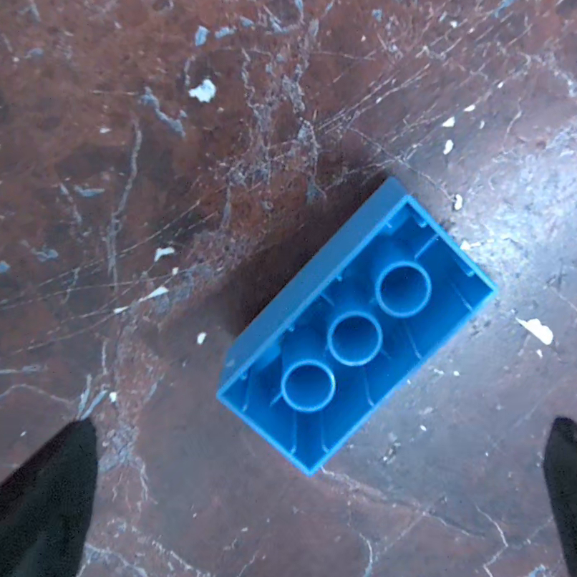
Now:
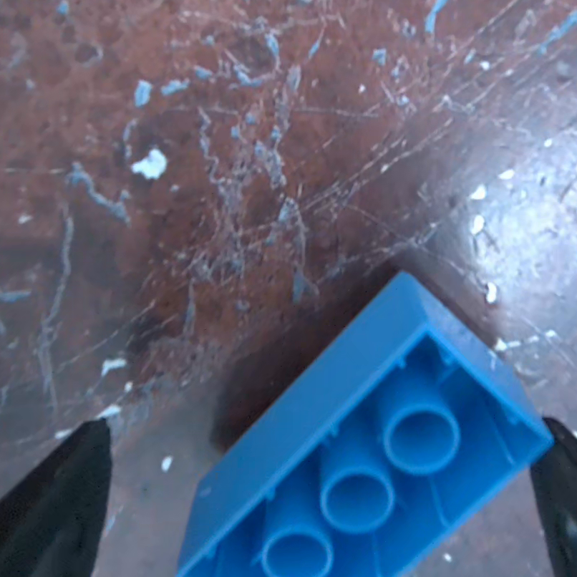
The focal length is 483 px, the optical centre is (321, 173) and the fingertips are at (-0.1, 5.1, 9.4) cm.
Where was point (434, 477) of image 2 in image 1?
[411, 322]
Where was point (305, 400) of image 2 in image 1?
[315, 269]
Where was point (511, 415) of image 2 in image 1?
[468, 270]
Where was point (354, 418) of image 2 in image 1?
[354, 269]
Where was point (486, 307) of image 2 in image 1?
[454, 213]
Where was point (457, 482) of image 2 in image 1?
[428, 327]
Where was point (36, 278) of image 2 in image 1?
[109, 178]
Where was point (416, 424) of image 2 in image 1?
[399, 279]
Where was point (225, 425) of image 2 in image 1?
[249, 305]
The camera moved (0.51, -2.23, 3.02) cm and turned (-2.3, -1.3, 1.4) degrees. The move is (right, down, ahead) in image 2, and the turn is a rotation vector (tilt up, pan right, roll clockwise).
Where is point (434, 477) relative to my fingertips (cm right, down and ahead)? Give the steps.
In image 1: (411, 322)
Lens distortion: small
Corrected for the turn = (411, 322) rotated by (2.3, 1.3, -1.4) degrees = (425, 299)
Parallax in y = 299 - 477 = -178 px
Pixels from centre = 299 - 173 = 126 px
Depth = (focal length * move down - pixels from centre * move ahead) / parallax = (483 * (-2.23) - 126 * 3.02) / (-178) = (-1077.09 - 380.52) / (-178) = -1457.61 / (-178) = 8.2 cm
Right of the camera ~ 1.9 cm
Down from the camera ~ 4.8 cm
From the fingertips = (right, down, depth) - fingertips = (1.9, 4.8, 8.2) - (-0.1, 5.1, 9.4) = (2.0, -0.3, -1.2) cm
Between the fingers? yes
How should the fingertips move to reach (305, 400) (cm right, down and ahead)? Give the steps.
In image 1: (315, 269)
Lens distortion: small
Corrected for the turn = (315, 269) rotated by (2.3, 1.3, -1.4) degrees = (328, 249)
Parallax in y = 249 - 400 = -151 px
Pixels from centre = 249 - 173 = 76 px
Depth = (focal length * move down - pixels from centre * move ahead) / parallax = (483 * (-2.23) - 76 * 3.02) / (-151) = (-1077.09 - 229.52) / (-151) = -1306.61 / (-151) = 8.7 cm
Right of the camera ~ -0.3 cm
Down from the camera ~ 3.8 cm
From the fingertips = (right, down, depth) - fingertips = (-0.3, 3.8, 8.7) - (-0.1, 5.1, 9.4) = (-0.2, -1.3, -0.7) cm
Between the fingers? maybe
